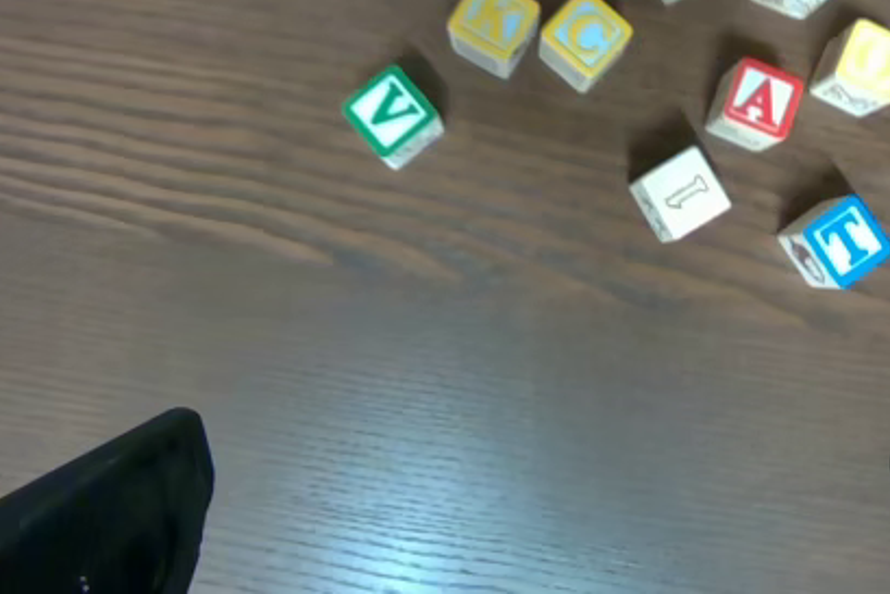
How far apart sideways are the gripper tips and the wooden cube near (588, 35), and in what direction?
1.8 centimetres to the right
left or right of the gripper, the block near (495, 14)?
Left
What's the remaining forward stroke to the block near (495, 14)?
About 23.6 centimetres
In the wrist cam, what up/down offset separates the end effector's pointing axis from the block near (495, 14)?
1.2 centimetres up
